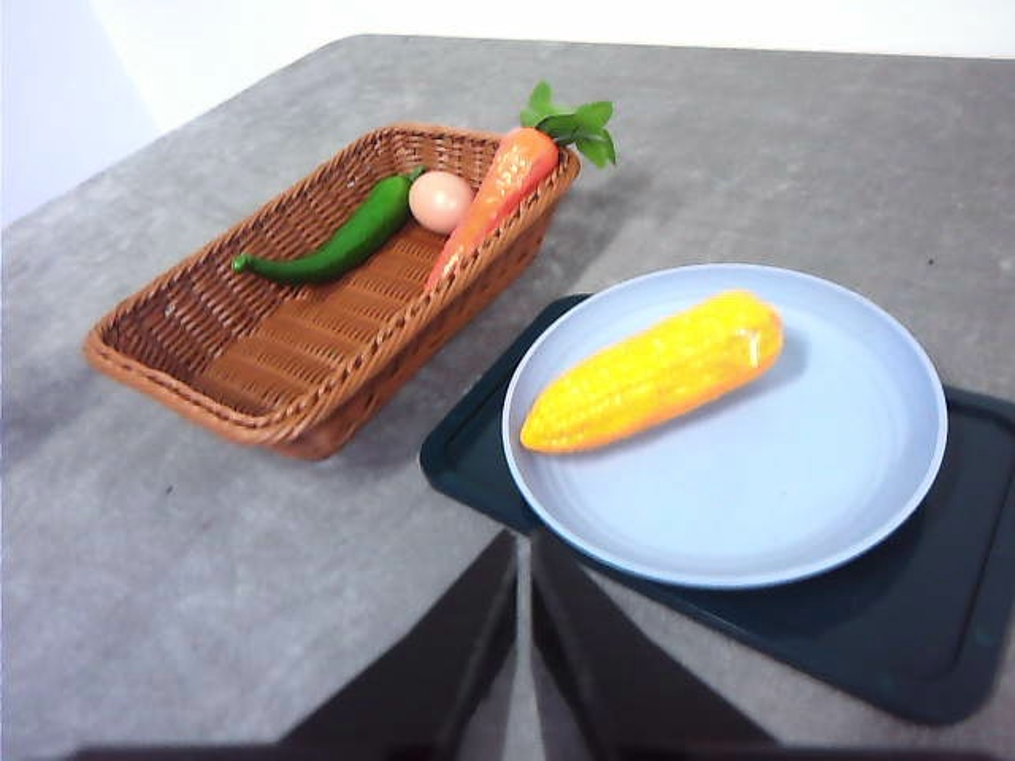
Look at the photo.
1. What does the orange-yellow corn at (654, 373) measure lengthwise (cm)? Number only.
13.6
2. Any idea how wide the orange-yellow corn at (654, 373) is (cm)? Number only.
4.4
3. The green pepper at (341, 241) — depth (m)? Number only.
0.503
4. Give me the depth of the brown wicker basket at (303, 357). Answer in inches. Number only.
18.1
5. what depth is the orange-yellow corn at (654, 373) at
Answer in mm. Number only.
333
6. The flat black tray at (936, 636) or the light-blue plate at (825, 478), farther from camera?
light-blue plate
